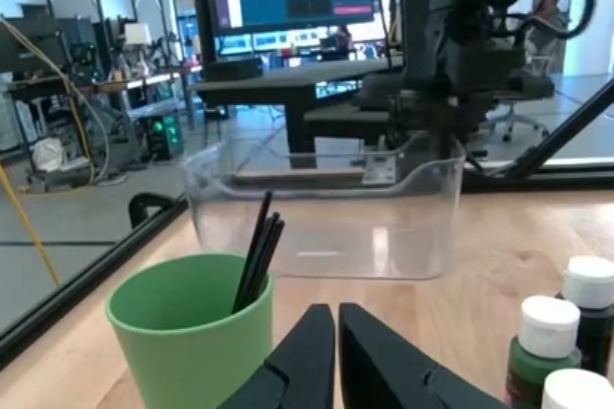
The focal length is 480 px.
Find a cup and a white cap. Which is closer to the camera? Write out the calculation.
Cup: pixel (197, 347), depth ≈ 21.4 cm
White cap: pixel (550, 313), depth ≈ 23.6 cm
Comparison: 21.4 < 23.6
Answer: cup
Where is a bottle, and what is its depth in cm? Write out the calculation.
Position in the image: (543, 351)
Opposite edges: (540, 406), (550, 298)
Span in pixels = √((550 - 540)² + (406 - 298)²) = 108 px
True span ≈ 5.5 cm
Distance = focal length · true span / span in pixels = 480 · 5.5 / 108 = 24.4 cm
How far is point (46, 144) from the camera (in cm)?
443.0
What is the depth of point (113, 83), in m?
4.501
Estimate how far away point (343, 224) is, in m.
0.461
